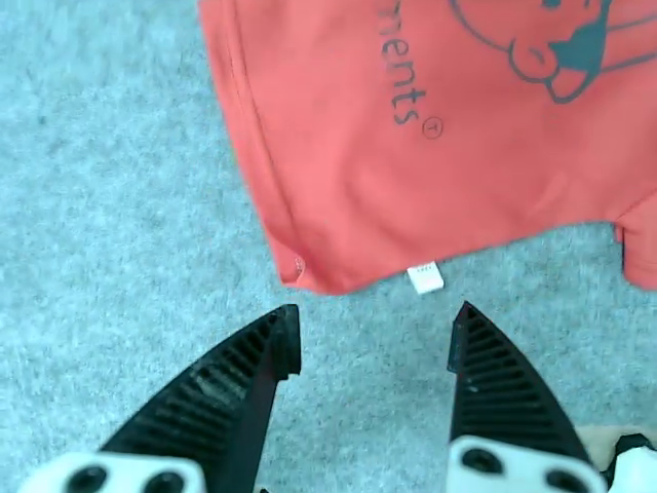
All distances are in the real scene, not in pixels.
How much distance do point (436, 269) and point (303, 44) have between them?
0.136 metres

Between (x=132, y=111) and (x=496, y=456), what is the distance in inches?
8.85

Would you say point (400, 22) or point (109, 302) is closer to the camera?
point (400, 22)

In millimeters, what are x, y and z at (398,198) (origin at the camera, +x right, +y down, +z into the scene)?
(43, -23, 246)

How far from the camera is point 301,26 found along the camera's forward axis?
0.227 meters

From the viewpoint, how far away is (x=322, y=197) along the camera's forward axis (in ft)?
0.802

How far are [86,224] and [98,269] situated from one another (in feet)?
0.082

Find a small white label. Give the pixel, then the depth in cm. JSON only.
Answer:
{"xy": [425, 277], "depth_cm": 25.7}

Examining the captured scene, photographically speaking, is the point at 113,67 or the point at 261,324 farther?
the point at 113,67

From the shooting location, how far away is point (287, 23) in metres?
0.227

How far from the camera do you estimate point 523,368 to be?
100mm

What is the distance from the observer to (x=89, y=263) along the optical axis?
25.1 cm

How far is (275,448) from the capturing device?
0.907 ft

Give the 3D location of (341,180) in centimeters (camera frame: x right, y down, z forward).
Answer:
(1.3, -3.2, 24.3)

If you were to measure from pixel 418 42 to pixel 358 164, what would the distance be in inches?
2.58

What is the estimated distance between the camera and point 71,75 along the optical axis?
232 millimetres

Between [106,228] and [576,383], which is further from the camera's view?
[576,383]

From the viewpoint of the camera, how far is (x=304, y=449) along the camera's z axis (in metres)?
0.277
